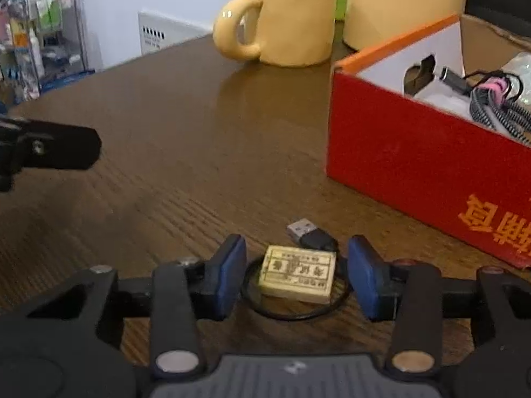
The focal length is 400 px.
Input: Distance of the eraser @ (291, 272) from the lens? [cm]
Output: In camera coordinates, the eraser @ (291, 272) has a depth of 17 centimetres.
Input: Width across the eraser @ (291, 272), please. [cm]
Output: The span of the eraser @ (291, 272) from edge to edge is 3 centimetres.
Input: What's the distance to the box @ (525, 206) from the camera position? [cm]
Output: From the viewpoint of this photo, the box @ (525, 206) is 17 centimetres away.
